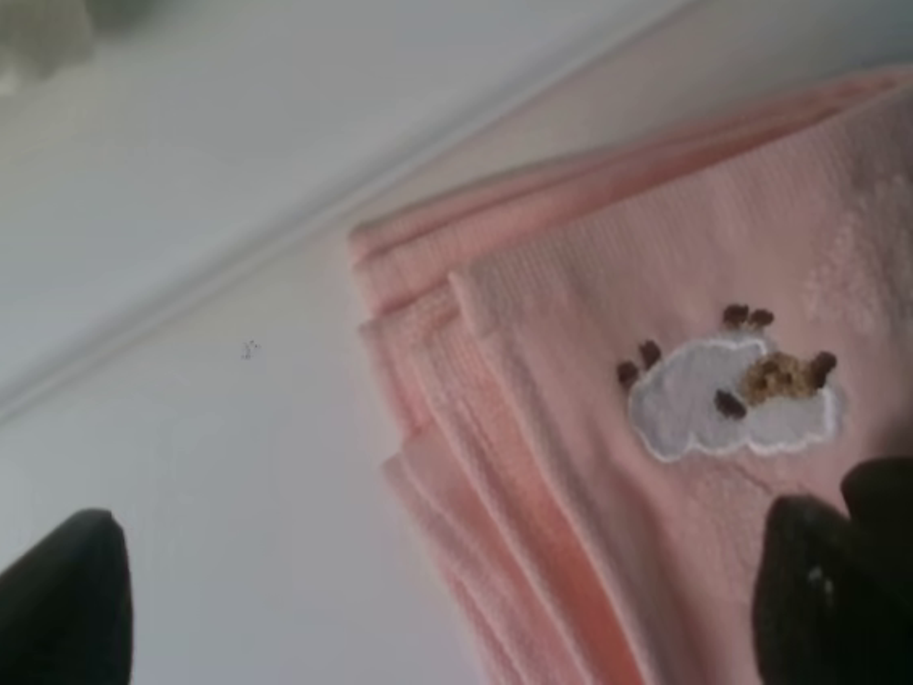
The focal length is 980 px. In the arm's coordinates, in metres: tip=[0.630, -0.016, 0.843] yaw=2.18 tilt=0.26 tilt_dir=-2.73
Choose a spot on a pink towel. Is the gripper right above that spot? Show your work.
Pink towel: pixel (587, 508)
Going straight down, the gripper lands at: (393, 359)
Error right in the image ≈ 0.044 m
Error up in the image ≈ -0.032 m
Image right, in the arm's axes = (cos(yaw), sin(yaw)) = (cos(2.18), sin(2.18)) = (-0.572, 0.820)
Image up, in the arm's axes = (-sin(yaw), cos(yaw)) = (-0.820, -0.572)
Move = error right × image right + error up × image up = 0.044 × (-0.572, 0.820) + (-0.032) × (-0.820, -0.572) = (0.001, 0.054) m
New position = tip + move = (0.630, -0.016) + (0.001, 0.054) = (0.631, 0.038) m
Length of the move = √(0.001² + 0.054²) = 0.054 m
Lined up (within 0.02 m)? 0.054 ≥ 0.02, so no
